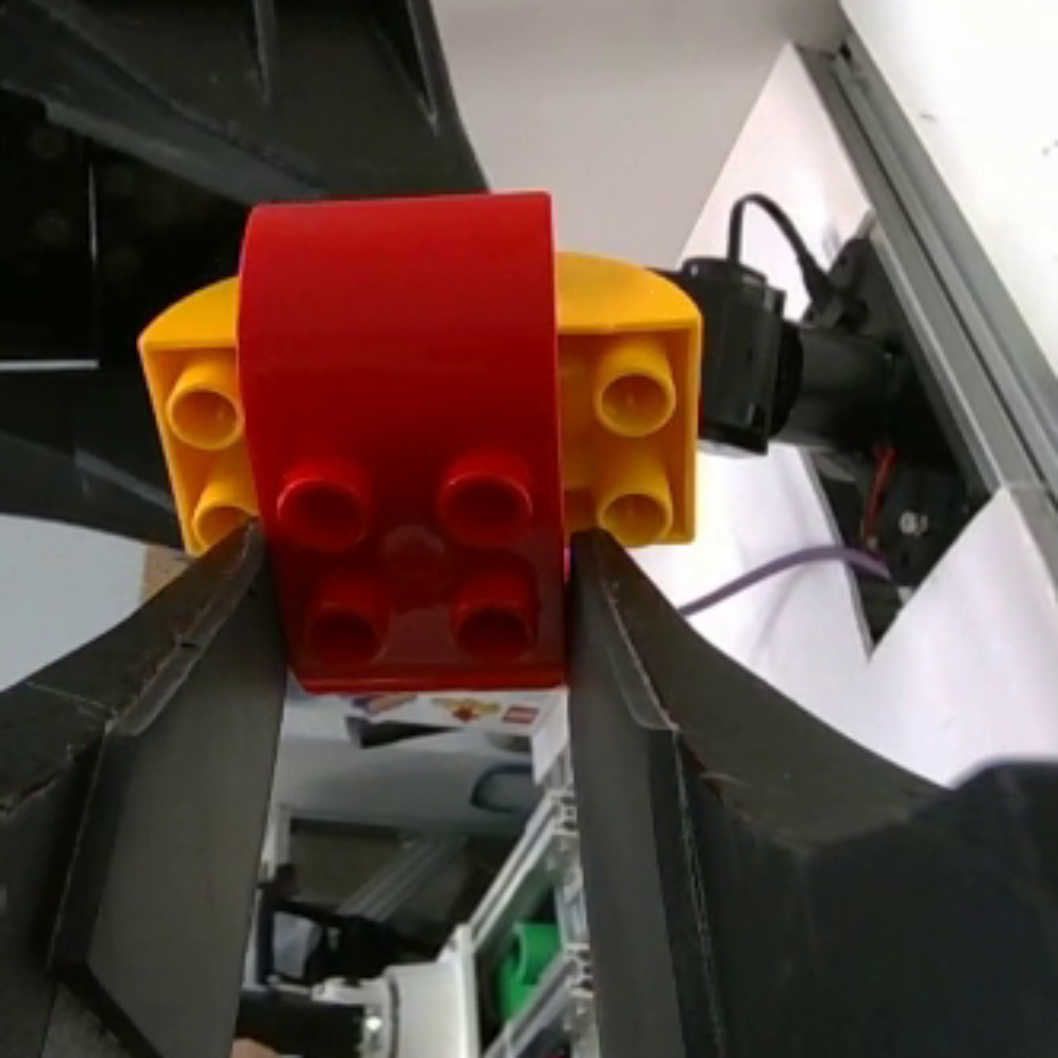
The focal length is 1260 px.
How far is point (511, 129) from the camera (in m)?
0.857
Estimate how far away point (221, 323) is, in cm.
13.9
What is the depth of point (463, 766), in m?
3.042
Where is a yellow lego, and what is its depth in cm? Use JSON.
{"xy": [629, 342], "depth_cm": 13.7}
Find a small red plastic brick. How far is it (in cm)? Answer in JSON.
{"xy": [396, 320], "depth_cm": 12.2}
